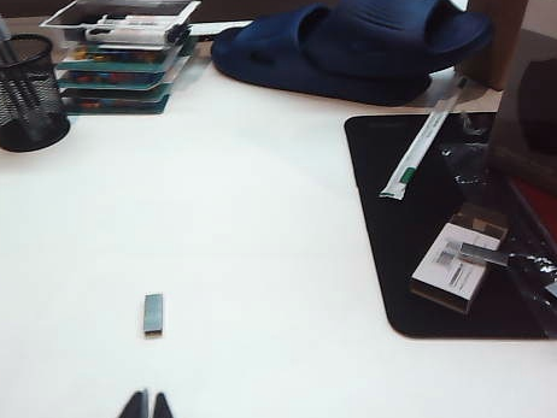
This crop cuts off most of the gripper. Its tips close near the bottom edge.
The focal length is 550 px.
The straight-line distance between the gripper tips and the cardboard box seen at (534,140) is 44.3 cm.
